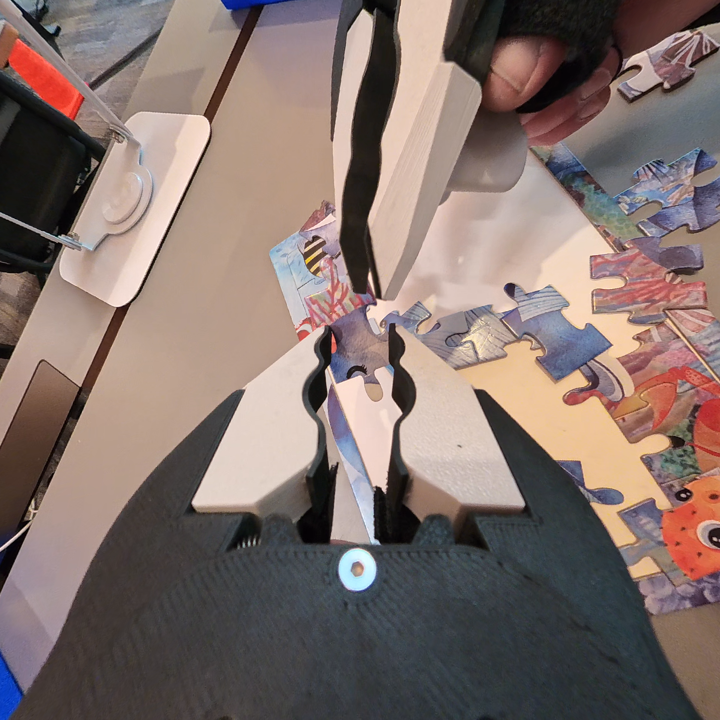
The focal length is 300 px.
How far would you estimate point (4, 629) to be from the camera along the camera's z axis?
29.3 centimetres

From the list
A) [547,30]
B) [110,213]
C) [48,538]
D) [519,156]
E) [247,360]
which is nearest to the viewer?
[547,30]

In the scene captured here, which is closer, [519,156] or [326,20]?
[519,156]

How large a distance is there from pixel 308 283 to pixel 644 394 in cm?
22.0

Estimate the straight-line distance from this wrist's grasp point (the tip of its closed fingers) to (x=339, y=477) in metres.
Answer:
0.109

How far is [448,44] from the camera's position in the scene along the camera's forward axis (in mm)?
74

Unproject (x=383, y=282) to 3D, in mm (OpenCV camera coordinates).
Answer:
(8, -28, 108)

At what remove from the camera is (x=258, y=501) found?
6.3cm

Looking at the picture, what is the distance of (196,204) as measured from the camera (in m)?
0.308

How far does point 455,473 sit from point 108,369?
0.368m

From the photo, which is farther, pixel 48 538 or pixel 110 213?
pixel 110 213

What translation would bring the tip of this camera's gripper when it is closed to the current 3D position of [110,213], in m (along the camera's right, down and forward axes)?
(-0.280, -0.150, 0.188)

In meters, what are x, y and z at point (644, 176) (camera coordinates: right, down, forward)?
(0.162, -0.105, 0.172)

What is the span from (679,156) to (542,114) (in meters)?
0.105

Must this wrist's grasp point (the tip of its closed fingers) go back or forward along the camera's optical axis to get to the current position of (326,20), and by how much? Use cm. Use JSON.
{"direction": "forward", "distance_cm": 13.7}

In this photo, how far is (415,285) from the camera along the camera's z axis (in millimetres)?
209

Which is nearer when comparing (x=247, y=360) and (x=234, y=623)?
(x=234, y=623)

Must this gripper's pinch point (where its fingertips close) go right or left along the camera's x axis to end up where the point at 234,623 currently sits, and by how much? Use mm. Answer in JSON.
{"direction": "left", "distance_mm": 18}

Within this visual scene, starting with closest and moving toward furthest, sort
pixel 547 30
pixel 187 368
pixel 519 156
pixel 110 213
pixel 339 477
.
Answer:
1. pixel 547 30
2. pixel 519 156
3. pixel 339 477
4. pixel 187 368
5. pixel 110 213

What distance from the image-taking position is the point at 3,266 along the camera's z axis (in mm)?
1005

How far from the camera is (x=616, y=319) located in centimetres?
16.5

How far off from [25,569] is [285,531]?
0.434 metres

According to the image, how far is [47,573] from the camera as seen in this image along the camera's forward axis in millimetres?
285

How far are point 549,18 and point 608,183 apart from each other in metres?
0.137

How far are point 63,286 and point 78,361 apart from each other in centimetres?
11.2

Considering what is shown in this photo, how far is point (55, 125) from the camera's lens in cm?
92.8

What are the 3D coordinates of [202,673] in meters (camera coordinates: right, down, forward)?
(-0.021, 0.041, 0.039)
